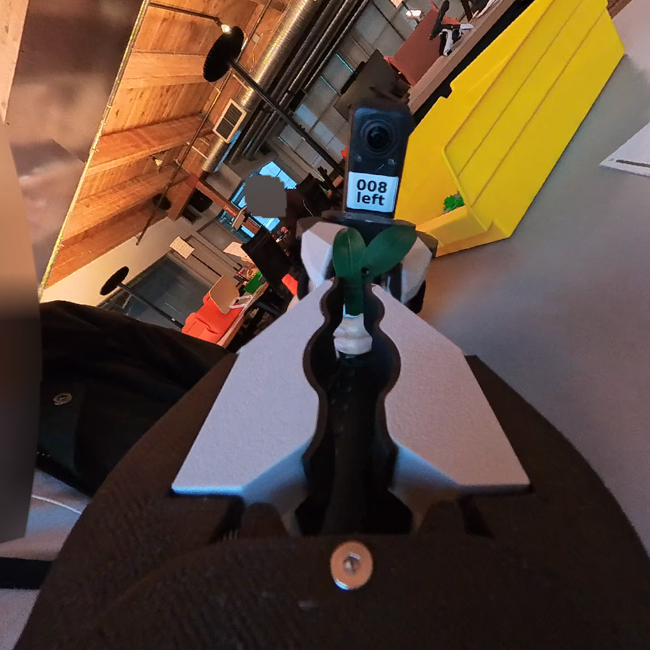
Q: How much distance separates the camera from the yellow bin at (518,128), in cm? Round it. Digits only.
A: 29
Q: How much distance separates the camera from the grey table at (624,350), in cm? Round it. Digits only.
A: 16
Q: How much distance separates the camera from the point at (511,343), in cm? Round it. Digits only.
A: 22
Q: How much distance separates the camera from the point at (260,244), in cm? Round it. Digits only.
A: 264
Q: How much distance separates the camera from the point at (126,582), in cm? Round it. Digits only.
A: 6
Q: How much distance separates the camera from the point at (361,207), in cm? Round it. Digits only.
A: 29
